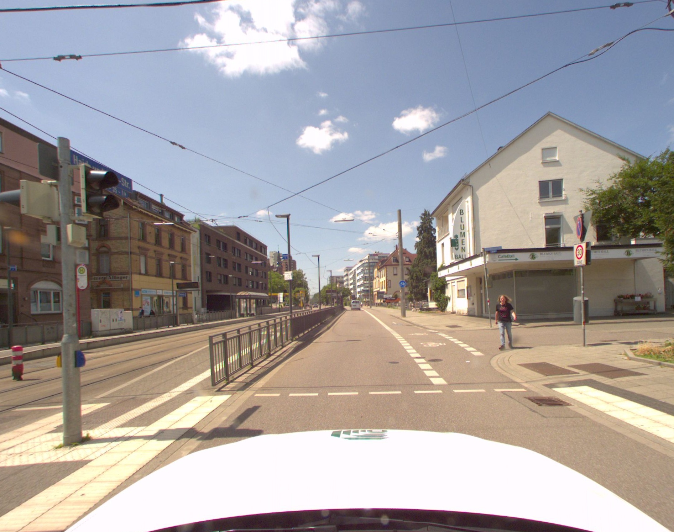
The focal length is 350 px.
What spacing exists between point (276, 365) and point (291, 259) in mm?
5871

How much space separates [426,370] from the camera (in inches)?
279

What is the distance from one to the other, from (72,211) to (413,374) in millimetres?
5946

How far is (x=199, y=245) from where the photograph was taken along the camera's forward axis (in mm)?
54336

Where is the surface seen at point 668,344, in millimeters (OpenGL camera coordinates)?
(7315, -1704, -7099)

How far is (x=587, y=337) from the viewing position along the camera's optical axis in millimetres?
10672

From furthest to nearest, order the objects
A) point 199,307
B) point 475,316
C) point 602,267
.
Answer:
point 199,307 > point 475,316 > point 602,267

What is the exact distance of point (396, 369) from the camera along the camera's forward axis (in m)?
7.22

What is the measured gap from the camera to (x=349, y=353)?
31.6 ft

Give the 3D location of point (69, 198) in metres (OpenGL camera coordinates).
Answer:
(-3.02, 0.74, -4.18)

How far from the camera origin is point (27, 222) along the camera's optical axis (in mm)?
26265

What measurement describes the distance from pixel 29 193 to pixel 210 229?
57.1 metres

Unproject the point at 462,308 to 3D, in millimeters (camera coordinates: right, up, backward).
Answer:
(10234, -3408, -27297)

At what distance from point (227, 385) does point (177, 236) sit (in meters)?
45.9

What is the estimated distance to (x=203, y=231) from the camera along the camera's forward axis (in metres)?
55.3

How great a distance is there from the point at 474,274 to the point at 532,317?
6.77m

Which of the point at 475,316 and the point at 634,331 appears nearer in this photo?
the point at 634,331

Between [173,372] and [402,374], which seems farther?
[173,372]

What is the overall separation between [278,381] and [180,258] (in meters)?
45.8

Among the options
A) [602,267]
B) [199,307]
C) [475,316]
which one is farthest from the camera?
[199,307]

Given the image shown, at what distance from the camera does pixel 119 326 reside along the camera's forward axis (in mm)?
19644

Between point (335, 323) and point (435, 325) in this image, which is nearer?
point (435, 325)

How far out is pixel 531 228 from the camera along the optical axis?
23.9 metres
